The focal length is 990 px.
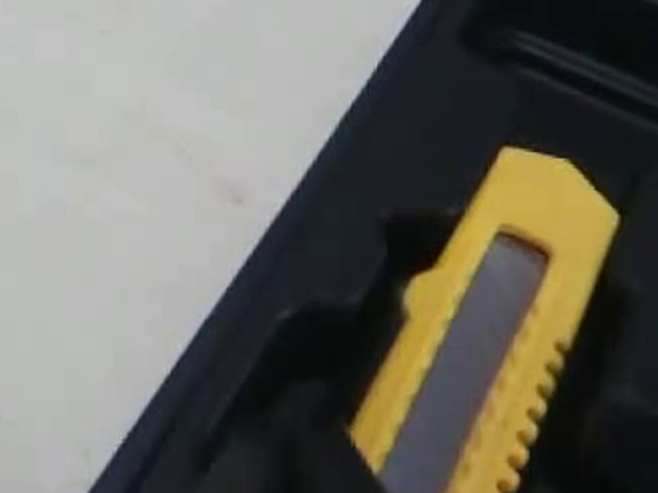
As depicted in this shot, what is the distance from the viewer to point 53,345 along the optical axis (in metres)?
0.16

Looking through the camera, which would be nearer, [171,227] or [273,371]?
[273,371]

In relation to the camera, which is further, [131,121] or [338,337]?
[131,121]

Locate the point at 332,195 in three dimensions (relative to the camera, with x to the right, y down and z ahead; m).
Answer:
(0.000, -0.008, 0.152)

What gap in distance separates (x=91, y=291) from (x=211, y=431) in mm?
47

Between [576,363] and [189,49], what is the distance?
0.322 feet

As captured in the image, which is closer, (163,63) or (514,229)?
(514,229)

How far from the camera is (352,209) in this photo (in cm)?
15.2

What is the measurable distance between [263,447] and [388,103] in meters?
0.08

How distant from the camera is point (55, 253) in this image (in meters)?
0.17

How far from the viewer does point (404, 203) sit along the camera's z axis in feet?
0.51

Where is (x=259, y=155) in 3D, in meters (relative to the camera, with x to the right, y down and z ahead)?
(-0.013, -0.017, 0.185)

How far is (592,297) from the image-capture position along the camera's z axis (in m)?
0.16

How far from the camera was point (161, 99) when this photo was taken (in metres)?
0.19

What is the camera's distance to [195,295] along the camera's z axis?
0.543 ft

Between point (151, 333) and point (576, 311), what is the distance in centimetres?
6.7

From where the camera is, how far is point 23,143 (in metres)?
0.18

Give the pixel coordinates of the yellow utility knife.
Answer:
(496, 347)
